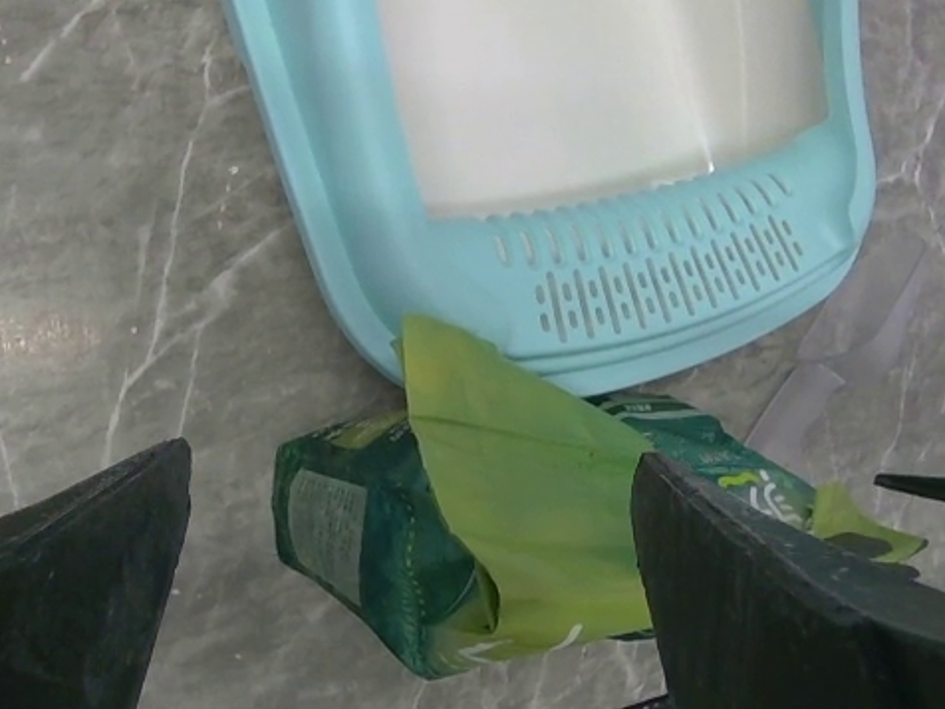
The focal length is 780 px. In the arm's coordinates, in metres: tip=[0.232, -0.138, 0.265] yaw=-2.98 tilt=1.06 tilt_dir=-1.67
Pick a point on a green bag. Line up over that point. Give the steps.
Green bag: pixel (463, 521)
Where the gripper would land: (216, 463)
Gap right in the image ≈ 0.042 m
Gap up in the image ≈ -0.016 m
Image right, in the arm's axes = (cos(yaw), sin(yaw)) = (cos(-2.98), sin(-2.98)) = (-0.987, -0.161)
Image up, in the arm's axes = (-sin(yaw), cos(yaw)) = (0.161, -0.987)
Move = gap right × image right + gap up × image up = 0.042 × (-0.987, -0.161) + (-0.016) × (0.161, -0.987) = (-0.044, 0.009) m
Target = tip + move = (0.232, -0.138) + (-0.044, 0.009) = (0.188, -0.129) m
Length of the move = √((-0.044)² + 0.009²) = 0.045 m
Lined up before the move (within 0.02 m)? 0.045 ≥ 0.02, so no
